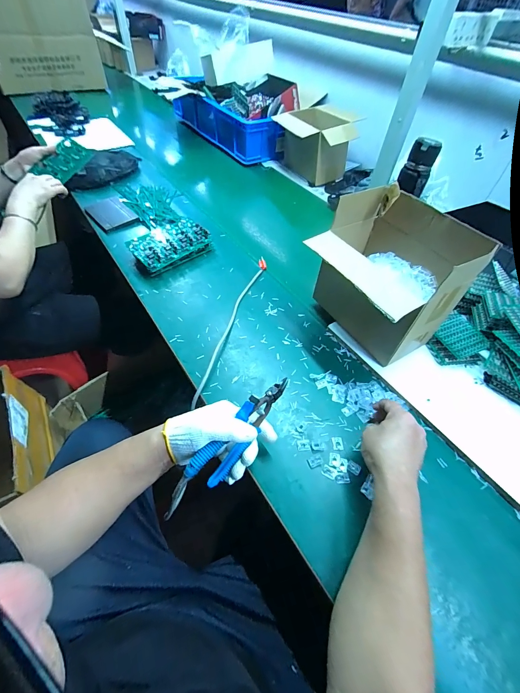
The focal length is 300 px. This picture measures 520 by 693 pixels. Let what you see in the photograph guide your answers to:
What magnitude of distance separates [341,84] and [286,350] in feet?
3.418

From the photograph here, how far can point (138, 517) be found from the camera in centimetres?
48.3

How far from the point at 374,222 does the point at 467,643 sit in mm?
641

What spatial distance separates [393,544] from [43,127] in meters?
1.775

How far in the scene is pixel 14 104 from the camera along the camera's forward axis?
143.3 centimetres

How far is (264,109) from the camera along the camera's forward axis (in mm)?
1068

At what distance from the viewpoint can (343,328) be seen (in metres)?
0.623

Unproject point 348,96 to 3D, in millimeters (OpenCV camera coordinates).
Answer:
(307, -867, 1048)

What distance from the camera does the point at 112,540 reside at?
0.436 metres

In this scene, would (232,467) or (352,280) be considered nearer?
(232,467)

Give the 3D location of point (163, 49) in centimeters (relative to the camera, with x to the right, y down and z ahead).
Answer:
(-57.6, -178.4, 181.2)

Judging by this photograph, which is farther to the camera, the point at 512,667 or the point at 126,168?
the point at 126,168

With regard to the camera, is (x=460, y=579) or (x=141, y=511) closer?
(x=460, y=579)

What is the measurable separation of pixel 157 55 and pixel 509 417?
2572 millimetres

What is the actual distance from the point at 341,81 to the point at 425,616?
1.396m

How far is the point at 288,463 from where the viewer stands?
47.0 centimetres

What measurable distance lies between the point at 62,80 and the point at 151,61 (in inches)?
29.03

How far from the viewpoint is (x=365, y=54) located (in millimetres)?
948

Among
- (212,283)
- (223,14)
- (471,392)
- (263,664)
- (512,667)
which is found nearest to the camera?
(512,667)

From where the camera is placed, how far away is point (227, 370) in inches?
22.47

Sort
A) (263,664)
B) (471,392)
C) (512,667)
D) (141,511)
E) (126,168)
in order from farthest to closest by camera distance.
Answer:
(126,168)
(471,392)
(141,511)
(263,664)
(512,667)

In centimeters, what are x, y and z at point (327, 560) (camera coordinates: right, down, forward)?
(8.6, 27.3, 38.6)

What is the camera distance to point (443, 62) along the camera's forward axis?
28.87 inches
